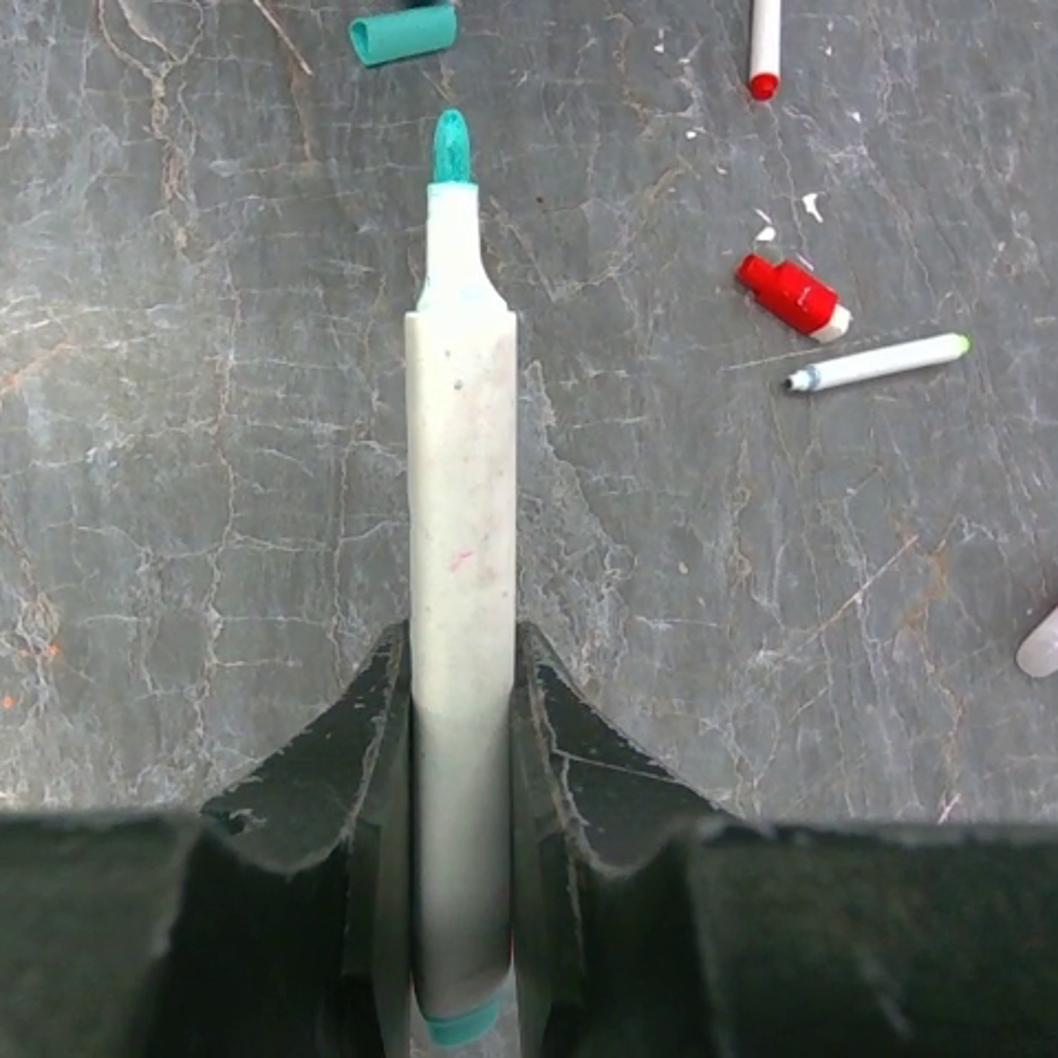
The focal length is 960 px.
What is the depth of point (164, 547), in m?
0.240
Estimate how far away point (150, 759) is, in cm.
23.1
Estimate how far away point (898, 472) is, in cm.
33.1
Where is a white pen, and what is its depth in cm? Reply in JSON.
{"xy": [935, 351], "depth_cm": 33.6}
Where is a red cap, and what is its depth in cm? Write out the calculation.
Pixel: (779, 285)
Edges: (745, 261), (830, 320)
Apparent span = √((830 - 745)² + (320 - 261)²) = 103 px
Physical span ≈ 3.4 cm
Depth = focal length × physical span / apparent span = 960 × 3.4 / 103 = 31.7 cm
